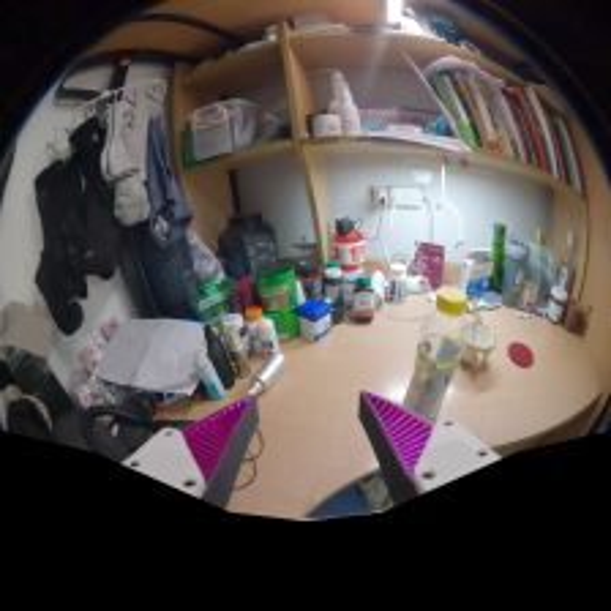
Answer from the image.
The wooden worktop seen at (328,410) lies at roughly 40.2 cm from the camera.
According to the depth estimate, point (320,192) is 64.4 cm from the camera.
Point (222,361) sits 44.4 cm from the camera.
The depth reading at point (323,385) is 45.6 cm.
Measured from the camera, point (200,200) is 67.6 cm away.
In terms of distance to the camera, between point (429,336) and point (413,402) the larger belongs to point (413,402).
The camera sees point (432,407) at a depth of 31.1 cm.
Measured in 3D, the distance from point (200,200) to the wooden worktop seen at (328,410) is 71.6 cm.
